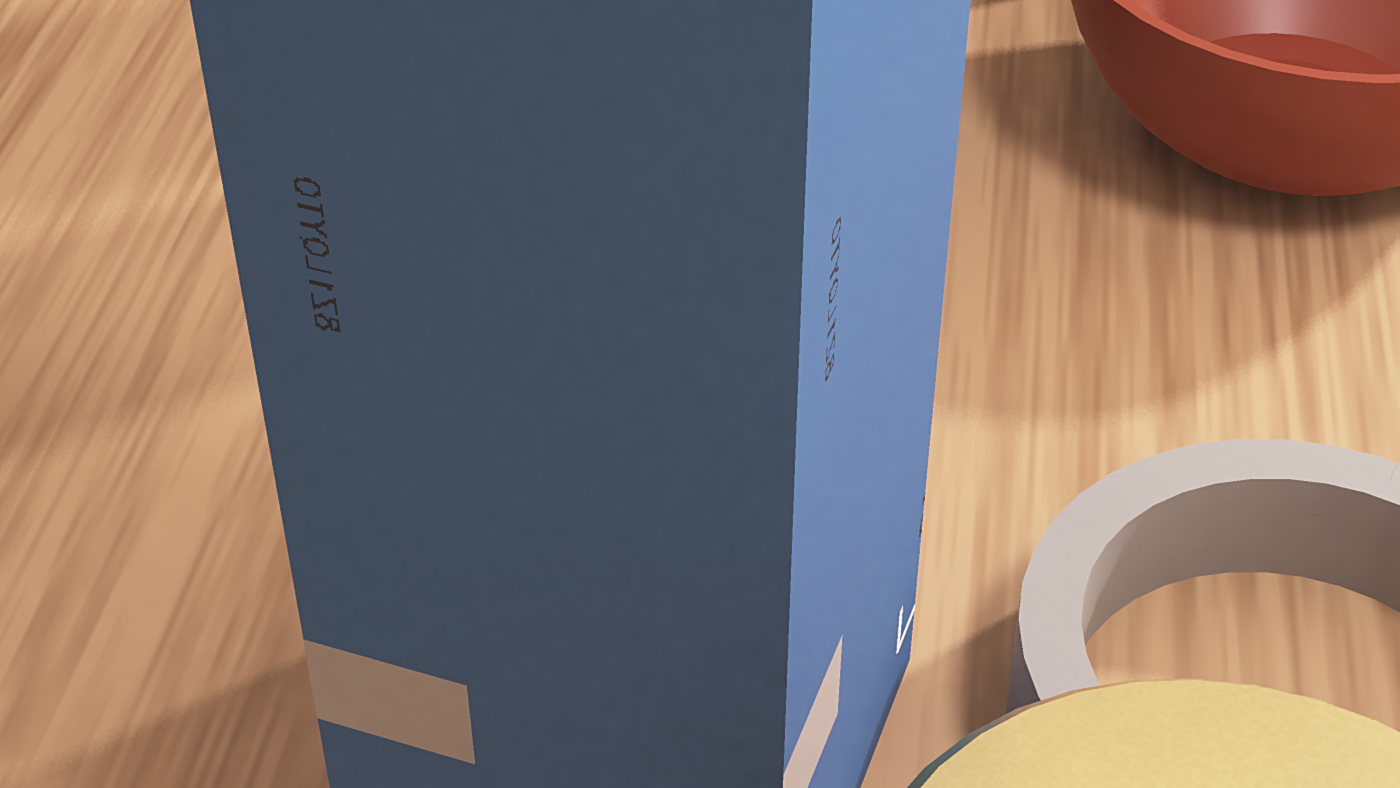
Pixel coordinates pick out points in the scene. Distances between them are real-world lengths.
[request] How far is the point at 514,714 located from the point at 183,333?
[reply] They're about 7.0 inches apart.
[request] I'm trying to tell which is farther from the camera, the point at 276,602 or the point at 901,187.
[reply] That would be the point at 276,602.
[request] Where along the depth axis is the point at 183,333, counting from the camera?
[reply] I'd estimate 18.3 inches.
[request] Is it the point at 514,714 or the point at 706,268 that's closer to the camera?
[reply] The point at 706,268, it seems.
